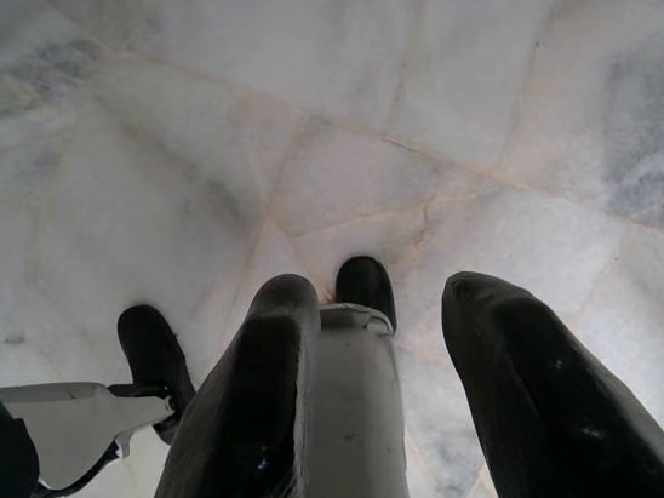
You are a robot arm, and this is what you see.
Camera-to-surface at (x=24, y=345) range, in centimeters? Leave out the unit. Answer: 69.2
Taking the surface at (x=9, y=405) as the reference, how far behind it is the surface at (x=550, y=251) in depth, in centimeters? Leave out the unit. Answer: 24.4
which one closer to camera, the surface at (x=605, y=177) or the surface at (x=52, y=490)? Answer: surface at (x=52, y=490)
In this picture, how far from the camera is the surface at (x=645, y=387), in centimeters? Leave out the unit. Answer: 58.9
Give me the depth of the surface at (x=137, y=113). Measure in centimeters. Leave out the unit. Answer: 67.1
